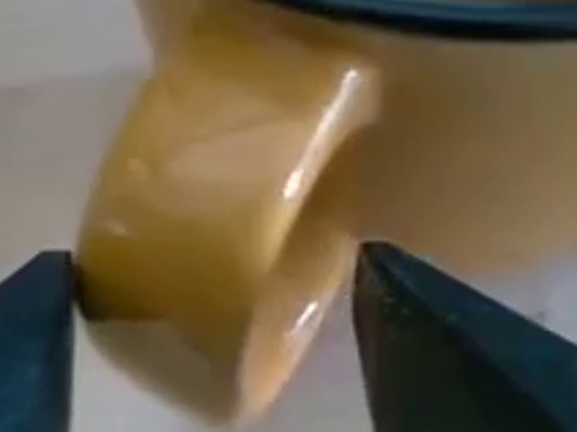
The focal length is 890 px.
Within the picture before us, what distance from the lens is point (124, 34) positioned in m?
0.20

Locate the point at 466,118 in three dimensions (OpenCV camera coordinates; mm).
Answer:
(19, -11, 102)

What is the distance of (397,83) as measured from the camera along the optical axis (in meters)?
0.10

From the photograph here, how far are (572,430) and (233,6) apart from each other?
52 millimetres

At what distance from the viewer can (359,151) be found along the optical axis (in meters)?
0.11

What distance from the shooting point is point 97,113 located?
188 millimetres

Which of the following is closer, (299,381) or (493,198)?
(493,198)

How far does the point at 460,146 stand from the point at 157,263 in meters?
0.04

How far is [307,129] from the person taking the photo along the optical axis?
0.307 feet

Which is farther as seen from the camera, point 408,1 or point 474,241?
point 474,241

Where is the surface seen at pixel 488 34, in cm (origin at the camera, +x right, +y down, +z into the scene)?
(1.8, -1.7, 8.7)

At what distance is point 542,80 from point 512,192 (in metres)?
0.03

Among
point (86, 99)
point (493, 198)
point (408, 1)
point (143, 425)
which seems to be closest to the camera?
point (408, 1)

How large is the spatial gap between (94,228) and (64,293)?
1.1cm

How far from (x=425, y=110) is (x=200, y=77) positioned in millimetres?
25

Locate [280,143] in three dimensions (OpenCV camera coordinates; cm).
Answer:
(-0.1, -0.8, 9.3)

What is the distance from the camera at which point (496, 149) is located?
10.9cm

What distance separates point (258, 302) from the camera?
0.319 feet

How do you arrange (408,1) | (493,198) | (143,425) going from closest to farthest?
(408,1) < (493,198) < (143,425)

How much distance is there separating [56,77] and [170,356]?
0.359 feet

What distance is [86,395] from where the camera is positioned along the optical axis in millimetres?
165

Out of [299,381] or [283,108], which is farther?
[299,381]

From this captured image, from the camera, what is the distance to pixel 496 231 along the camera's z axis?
0.13 m
